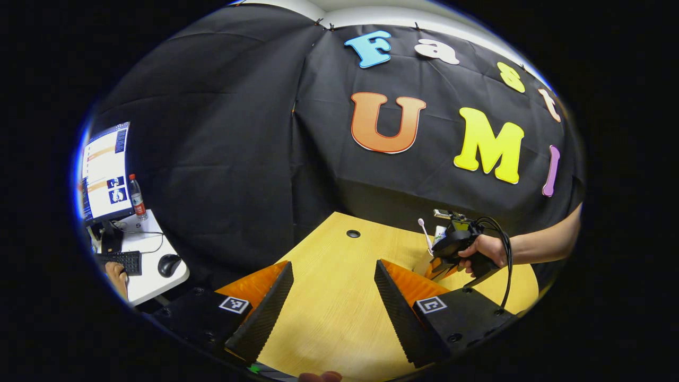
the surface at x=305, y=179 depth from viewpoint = 75.6 cm
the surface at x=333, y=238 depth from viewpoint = 55.3 cm
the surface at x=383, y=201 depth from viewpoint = 68.1 cm
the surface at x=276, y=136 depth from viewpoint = 61.6 cm
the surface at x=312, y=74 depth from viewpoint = 56.2 cm
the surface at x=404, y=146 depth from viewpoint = 58.9 cm
